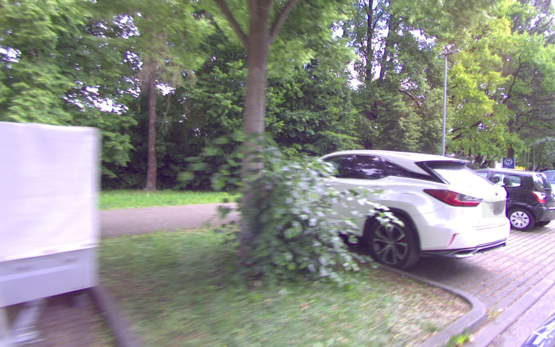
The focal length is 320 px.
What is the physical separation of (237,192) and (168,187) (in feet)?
44.8

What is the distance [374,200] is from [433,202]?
2.79 feet

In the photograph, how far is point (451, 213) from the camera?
158 inches

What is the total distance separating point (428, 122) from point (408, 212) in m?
15.5

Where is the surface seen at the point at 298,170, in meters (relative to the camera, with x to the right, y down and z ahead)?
(0.23, -0.03, 3.52)

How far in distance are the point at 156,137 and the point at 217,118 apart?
3659 mm

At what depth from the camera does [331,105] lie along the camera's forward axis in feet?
51.8

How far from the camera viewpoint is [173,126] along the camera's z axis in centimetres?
1639

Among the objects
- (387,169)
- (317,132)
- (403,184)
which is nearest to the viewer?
(403,184)

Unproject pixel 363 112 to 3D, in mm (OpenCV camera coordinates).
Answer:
(5280, -3597, 19725)

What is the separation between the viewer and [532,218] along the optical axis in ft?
25.2

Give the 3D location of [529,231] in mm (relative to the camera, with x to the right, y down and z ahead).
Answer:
(5976, 1336, 7563)

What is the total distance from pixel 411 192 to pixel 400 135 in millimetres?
15736

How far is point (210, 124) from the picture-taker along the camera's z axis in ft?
57.1

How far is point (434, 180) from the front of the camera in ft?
13.7

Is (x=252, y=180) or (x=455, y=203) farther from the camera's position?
(x=455, y=203)

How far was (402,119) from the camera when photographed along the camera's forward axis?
17.3 m

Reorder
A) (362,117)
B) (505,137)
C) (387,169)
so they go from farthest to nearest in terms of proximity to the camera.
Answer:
1. (505,137)
2. (362,117)
3. (387,169)

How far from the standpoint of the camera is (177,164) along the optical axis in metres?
16.1

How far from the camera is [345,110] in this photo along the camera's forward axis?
16.9 metres

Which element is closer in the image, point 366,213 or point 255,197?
point 255,197

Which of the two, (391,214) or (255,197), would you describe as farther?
(391,214)

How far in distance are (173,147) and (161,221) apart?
9.73 metres
